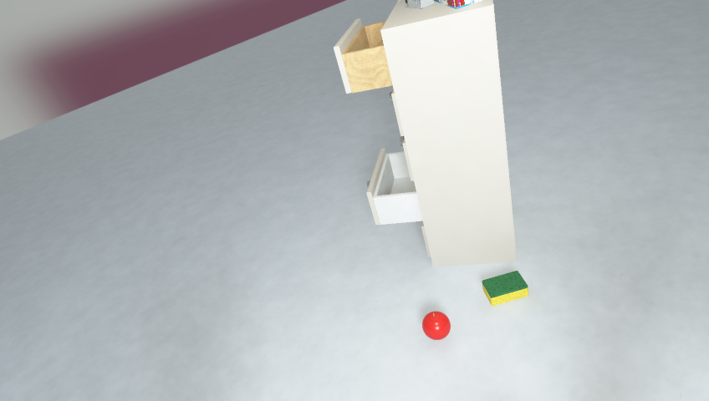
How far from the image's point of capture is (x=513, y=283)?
1.00 meters

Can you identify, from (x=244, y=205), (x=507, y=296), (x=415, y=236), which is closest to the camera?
(x=507, y=296)

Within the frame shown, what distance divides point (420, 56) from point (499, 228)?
1.452 ft

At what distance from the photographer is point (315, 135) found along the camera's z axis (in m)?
2.09

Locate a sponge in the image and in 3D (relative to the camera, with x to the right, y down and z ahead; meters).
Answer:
(505, 288), at (0.333, 0.194, 0.993)

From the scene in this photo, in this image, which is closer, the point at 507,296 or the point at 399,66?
the point at 399,66

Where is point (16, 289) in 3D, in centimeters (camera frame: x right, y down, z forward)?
(-121.5, 32.0, 161.8)

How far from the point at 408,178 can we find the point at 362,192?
0.971 feet

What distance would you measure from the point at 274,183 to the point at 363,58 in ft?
3.17

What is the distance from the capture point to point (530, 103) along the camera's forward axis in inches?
70.51

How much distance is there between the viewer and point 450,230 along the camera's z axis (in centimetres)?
107.9

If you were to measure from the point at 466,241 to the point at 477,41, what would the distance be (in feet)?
1.55

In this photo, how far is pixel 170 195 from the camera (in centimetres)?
194.9

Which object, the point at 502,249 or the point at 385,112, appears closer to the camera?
the point at 502,249

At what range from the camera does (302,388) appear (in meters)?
0.95

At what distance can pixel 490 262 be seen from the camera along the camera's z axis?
111.1 cm

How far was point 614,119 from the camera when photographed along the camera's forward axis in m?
1.52

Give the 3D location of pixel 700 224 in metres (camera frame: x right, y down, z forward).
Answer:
(0.801, 0.055, 1.044)
